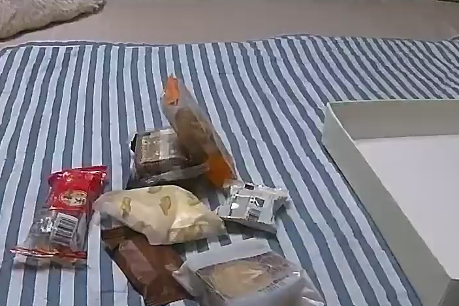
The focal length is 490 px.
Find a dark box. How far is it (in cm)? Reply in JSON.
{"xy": [158, 153], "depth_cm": 47.5}
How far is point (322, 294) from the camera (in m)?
0.374
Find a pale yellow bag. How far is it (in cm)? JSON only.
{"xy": [162, 213], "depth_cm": 41.2}
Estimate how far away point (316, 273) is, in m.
0.391
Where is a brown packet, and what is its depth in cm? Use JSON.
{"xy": [145, 267], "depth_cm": 39.6}
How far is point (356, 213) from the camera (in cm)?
44.5
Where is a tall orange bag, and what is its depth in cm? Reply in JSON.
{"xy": [198, 134], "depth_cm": 44.8}
